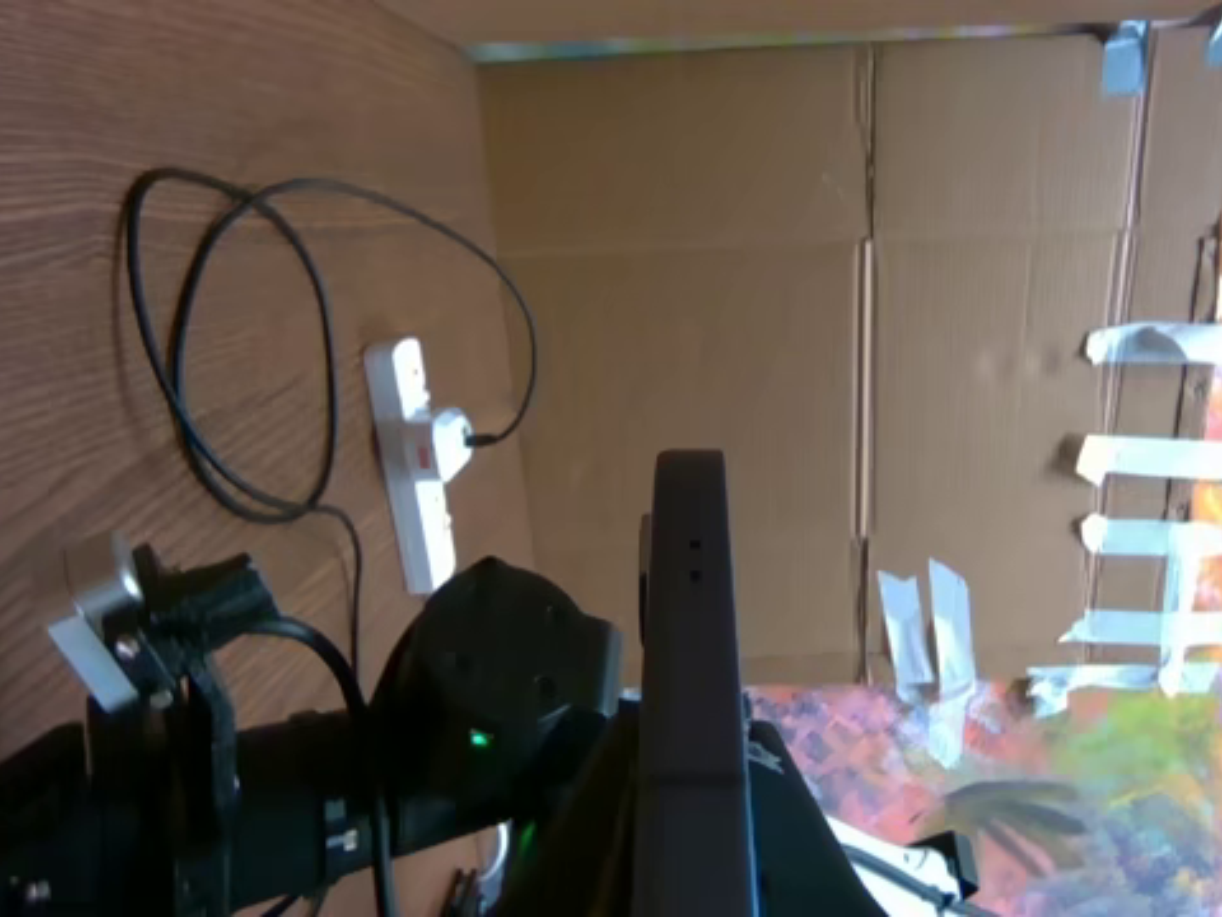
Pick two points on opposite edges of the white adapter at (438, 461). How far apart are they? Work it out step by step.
Real span ~ 6.7 cm
Edge pixels: (382, 472), (470, 456)
Apparent span = sqrt((470 - 382)**2 + (472 - 456)**2) = 89 px
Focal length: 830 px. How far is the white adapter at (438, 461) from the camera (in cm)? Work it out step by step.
Depth = focal length * real span / apparent span = 830 * 6.7 / 89 = 62.5 cm
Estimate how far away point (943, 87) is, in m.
0.936
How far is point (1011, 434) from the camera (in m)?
1.053
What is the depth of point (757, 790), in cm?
7.2
